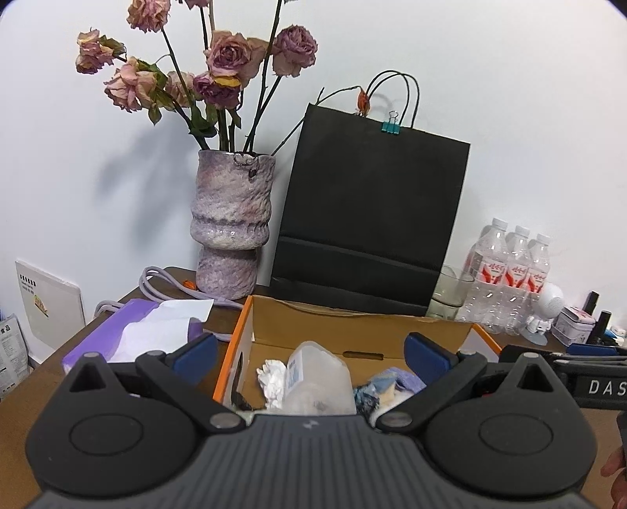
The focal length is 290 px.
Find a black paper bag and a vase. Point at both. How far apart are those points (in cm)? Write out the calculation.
Black paper bag: pixel (371, 209), depth ≈ 41.5 cm
Vase: pixel (231, 207), depth ≈ 41.2 cm
Offset across the image ≈ 20.3 cm
Depth offset = 41.5 - 41.2 = 0.3 cm
Distance = sqrt(offset across the image^2 + depth offset^2) = sqrt(20.3^2 + 0.3^2) = 20.3 cm
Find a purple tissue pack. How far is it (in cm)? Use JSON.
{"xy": [103, 342], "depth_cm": 21.0}
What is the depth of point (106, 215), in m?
0.56
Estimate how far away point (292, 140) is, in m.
0.48
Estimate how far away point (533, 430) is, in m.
0.04
